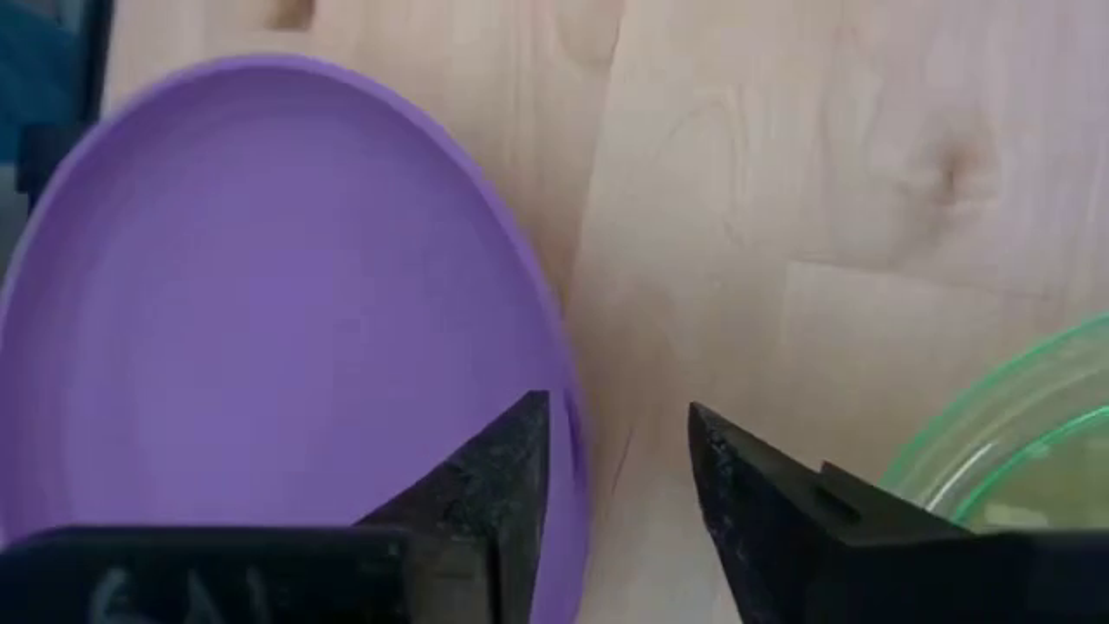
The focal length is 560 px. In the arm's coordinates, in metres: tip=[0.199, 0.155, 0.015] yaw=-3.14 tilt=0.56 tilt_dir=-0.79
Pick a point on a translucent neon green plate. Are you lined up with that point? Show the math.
Translucent neon green plate: pixel (1002, 467)
Where the gripper would land: (642, 399)
Offset right in the picture ~ 0.068 m
Offset up in the picture ~ -0.009 m
Picture right, in the arm's axes = (cos(yaw), sin(yaw)) = (cos(-3.14), sin(-3.14)) = (-1.000, -0.002)
Picture up, in the arm's axes = (-sin(yaw), cos(yaw)) = (0.002, -1.000)
Move = offset right * picture right + offset up * picture up = 0.068 * (-1.000, -0.002) + (-0.009) * (0.002, -1.000) = (-0.068, 0.009) m
Target = tip + move = (0.199, 0.155) + (-0.068, 0.009) = (0.131, 0.164) m
Length of the move = sqrt((-0.068)**2 + 0.009**2) = 0.069 m
Lined up (within 0.02 m)? 0.069 >= 0.02, so no
